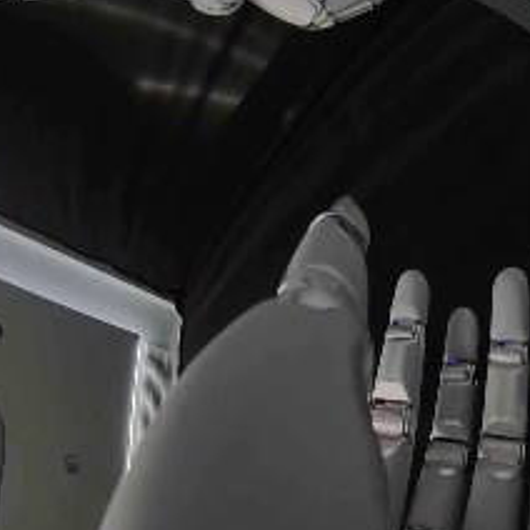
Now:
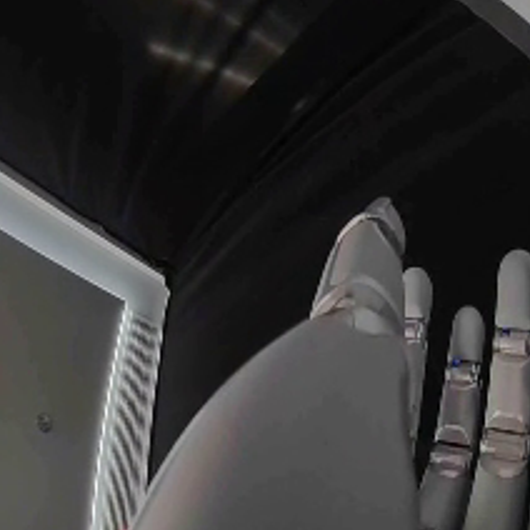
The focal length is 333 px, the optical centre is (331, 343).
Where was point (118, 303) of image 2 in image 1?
[133, 338]
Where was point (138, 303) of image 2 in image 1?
[152, 335]
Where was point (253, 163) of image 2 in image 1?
[251, 179]
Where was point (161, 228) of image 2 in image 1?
[167, 258]
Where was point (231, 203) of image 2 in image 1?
[233, 222]
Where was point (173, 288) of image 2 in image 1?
[185, 315]
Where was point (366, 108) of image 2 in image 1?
[355, 104]
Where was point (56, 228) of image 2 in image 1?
[64, 274]
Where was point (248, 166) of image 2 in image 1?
[246, 182]
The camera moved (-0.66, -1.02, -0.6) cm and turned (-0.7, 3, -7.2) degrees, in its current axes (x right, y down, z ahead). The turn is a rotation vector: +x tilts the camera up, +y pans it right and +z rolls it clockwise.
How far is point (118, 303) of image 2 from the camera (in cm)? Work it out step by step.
Same point in image 1: (133, 338)
Lens distortion: too large to triangulate
Estimated depth ≈ 145.6 cm
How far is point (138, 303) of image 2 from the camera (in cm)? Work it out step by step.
Same point in image 1: (152, 335)
Lens distortion: too large to triangulate
Estimated depth ≈ 151.3 cm
